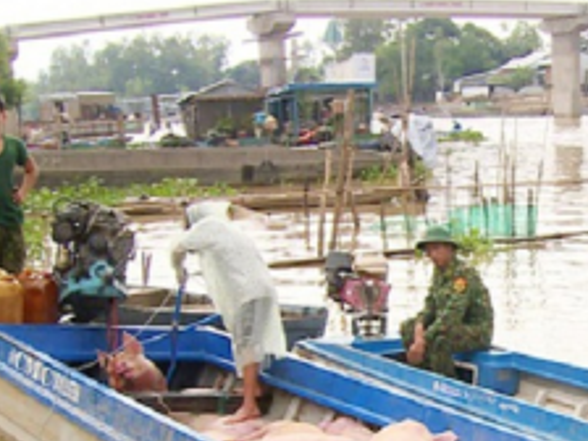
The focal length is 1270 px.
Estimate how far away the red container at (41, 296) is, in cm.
779.3
